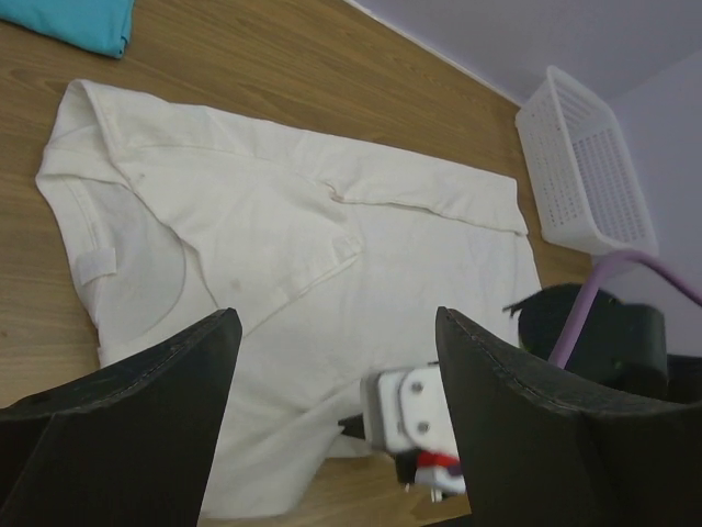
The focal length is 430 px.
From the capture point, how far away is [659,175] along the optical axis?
817 mm

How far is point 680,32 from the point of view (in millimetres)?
743

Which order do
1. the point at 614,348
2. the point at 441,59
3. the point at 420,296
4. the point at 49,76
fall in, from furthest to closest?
1. the point at 441,59
2. the point at 420,296
3. the point at 49,76
4. the point at 614,348

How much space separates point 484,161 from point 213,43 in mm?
462

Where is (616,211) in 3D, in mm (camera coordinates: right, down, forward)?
(529, -117, 854)

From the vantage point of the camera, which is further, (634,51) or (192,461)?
(634,51)

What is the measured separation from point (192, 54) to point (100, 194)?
0.196 meters

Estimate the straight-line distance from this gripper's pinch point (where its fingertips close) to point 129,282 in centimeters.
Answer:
25.3

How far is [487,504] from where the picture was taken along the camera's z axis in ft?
0.321

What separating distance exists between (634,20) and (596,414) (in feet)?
2.969

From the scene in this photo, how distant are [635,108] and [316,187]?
0.764 metres

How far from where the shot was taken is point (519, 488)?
0.260ft

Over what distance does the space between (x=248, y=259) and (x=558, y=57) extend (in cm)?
72.2

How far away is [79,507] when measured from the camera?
68mm

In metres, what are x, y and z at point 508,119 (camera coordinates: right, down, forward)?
(0.301, -0.292, 0.830)

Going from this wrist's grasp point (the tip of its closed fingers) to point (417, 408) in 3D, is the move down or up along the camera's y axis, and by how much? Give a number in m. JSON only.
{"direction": "down", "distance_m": 0.054}

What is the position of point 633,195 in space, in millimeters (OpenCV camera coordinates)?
(552, -145, 838)

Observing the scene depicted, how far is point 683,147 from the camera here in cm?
79.0

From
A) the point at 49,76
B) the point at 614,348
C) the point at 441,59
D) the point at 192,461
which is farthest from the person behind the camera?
the point at 441,59

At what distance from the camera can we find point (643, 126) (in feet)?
2.786

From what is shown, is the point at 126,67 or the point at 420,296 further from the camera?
the point at 420,296

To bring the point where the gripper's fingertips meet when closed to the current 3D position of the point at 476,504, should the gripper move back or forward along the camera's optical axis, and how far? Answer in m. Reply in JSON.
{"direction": "back", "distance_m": 0.044}

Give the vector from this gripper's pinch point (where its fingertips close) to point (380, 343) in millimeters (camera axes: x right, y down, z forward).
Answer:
(35, 65, 327)

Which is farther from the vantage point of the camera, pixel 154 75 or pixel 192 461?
pixel 154 75

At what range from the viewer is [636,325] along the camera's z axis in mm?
211

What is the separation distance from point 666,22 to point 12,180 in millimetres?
952

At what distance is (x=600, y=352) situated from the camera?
0.687 ft
